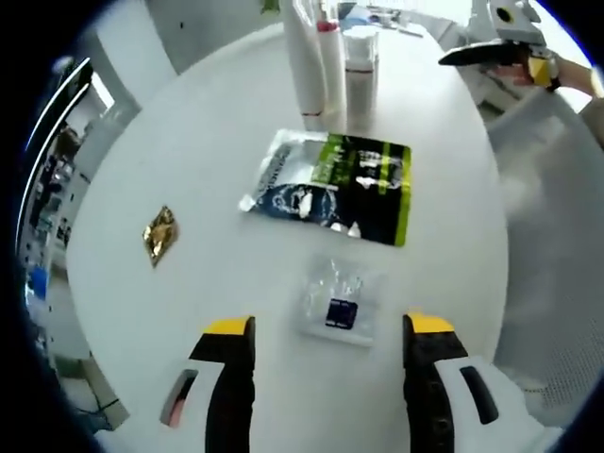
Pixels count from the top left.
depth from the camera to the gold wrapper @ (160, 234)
18.9 cm
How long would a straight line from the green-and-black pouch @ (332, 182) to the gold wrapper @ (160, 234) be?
21.5 cm
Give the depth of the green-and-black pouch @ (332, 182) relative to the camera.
18.2 cm
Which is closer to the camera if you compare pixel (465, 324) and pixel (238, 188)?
pixel (465, 324)
